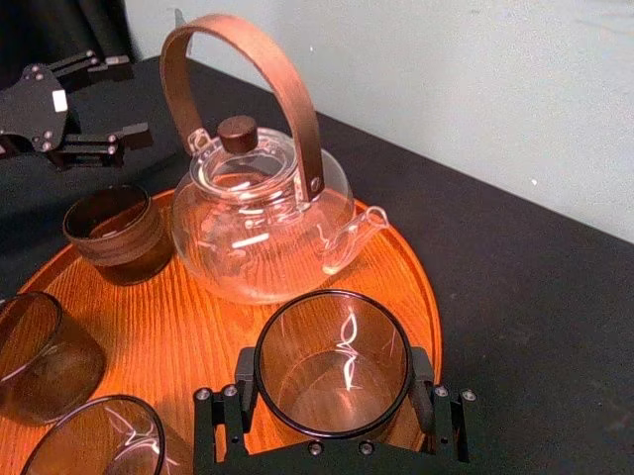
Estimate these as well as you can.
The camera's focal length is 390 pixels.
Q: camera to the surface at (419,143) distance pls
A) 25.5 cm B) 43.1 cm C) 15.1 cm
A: B
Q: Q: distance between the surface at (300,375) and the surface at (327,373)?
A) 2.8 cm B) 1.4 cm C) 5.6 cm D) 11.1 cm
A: B
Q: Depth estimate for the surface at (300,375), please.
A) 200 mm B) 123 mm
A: A
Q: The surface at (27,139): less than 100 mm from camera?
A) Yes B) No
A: B
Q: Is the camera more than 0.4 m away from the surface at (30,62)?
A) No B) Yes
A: B
